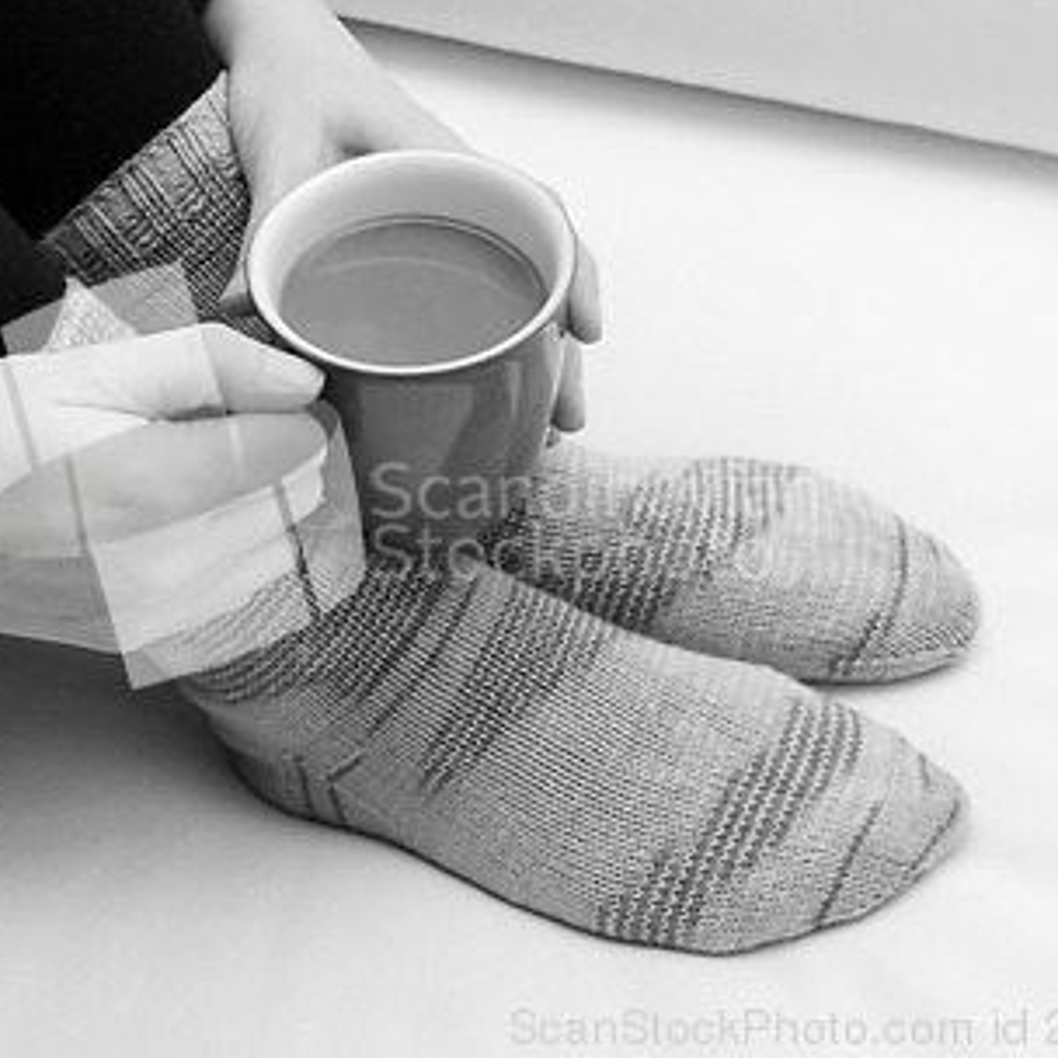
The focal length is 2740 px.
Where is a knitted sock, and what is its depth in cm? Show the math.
Position in the image: (582, 502)
Endpoints: (88, 203), (944, 662)
Span in pixels = √((944 − 88)² + (662 − 203)²) = 971 px
True span ≈ 29.9 cm
Distance from the camera = focal length × true span ÷ span in pixels = 2740 × 29.9 ÷ 971 = 84.4 cm
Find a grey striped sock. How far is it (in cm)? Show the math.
Position in the image: (579, 763)
Endpoints: (189, 680), (941, 854)
Span in pixels = √((941 − 189)² + (854 − 680)²) = 772 px
True span ≈ 22.3 cm
Distance from the camera = focal length × true span ÷ span in pixels = 2740 × 22.3 ÷ 772 = 79.1 cm
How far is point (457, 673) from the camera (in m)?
0.794
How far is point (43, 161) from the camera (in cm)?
79.3
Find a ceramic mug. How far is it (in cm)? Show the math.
Position in the image: (450, 405)
Endpoints: (401, 151), (461, 544)
Span in pixels = √((461 − 401)² + (544 − 151)²) = 398 px
True span ≈ 10.1 cm
Distance from the camera = focal length × true span ÷ span in pixels = 2740 × 10.1 ÷ 398 = 69.5 cm
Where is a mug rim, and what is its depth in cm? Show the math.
Position in the image: (415, 367)
Endpoints: (248, 276), (575, 252)
Span in pixels = √((575 − 248)² + (276 − 252)²) = 328 px
True span ≈ 8.1 cm
Distance from the camera = focal length × true span ÷ span in pixels = 2740 × 8.1 ÷ 328 = 67.7 cm
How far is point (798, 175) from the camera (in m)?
0.994
